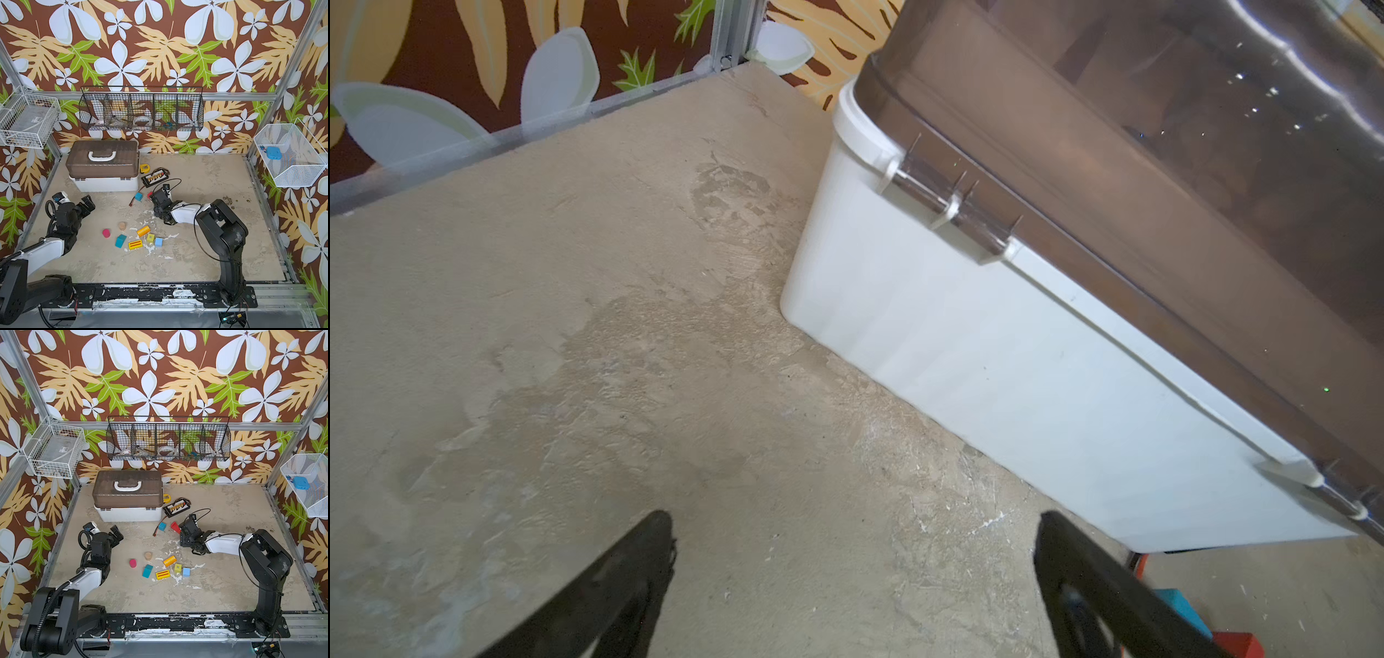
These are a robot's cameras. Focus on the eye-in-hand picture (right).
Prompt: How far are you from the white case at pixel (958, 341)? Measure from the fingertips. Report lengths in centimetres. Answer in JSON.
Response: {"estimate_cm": 11.8}

